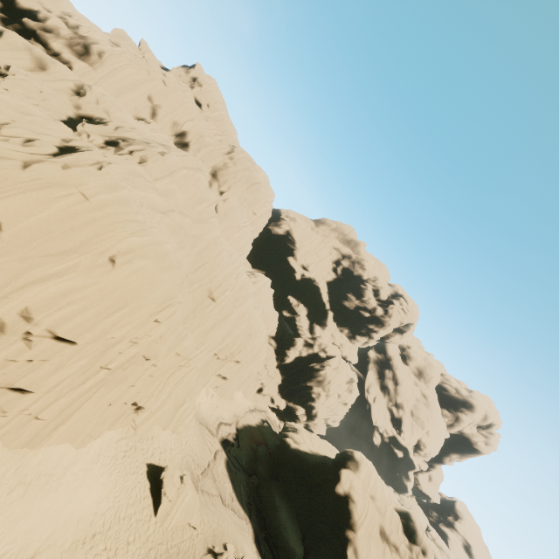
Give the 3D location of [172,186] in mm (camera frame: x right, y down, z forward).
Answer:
(-7752, -6739, 20250)

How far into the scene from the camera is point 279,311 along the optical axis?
192 feet

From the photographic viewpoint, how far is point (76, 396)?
14.3 m

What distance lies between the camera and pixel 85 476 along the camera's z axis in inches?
587

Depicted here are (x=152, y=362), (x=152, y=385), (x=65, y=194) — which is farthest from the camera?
(x=152, y=385)

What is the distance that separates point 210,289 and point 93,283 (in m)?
17.3

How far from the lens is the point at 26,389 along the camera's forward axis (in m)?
11.1

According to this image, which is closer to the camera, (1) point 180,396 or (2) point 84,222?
(2) point 84,222

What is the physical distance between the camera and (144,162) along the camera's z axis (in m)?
18.1

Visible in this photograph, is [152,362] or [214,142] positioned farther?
[214,142]

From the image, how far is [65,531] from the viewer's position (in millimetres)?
13109

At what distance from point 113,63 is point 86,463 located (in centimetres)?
3682

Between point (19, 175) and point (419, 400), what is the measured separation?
83476mm

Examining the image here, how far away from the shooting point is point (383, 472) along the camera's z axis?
58844mm

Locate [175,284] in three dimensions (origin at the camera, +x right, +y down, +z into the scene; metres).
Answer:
(-6.09, 0.28, 16.45)

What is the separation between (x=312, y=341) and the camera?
178 feet

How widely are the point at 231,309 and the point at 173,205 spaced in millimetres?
12486

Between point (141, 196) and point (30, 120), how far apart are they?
7135 mm

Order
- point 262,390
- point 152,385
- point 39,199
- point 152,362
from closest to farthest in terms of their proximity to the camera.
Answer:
point 39,199 → point 152,362 → point 152,385 → point 262,390

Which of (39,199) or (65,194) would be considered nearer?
(39,199)

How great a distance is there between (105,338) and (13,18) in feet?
133

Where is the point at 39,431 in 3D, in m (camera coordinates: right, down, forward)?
(-11.27, 7.12, 13.14)

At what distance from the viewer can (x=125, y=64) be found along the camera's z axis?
99.9 ft
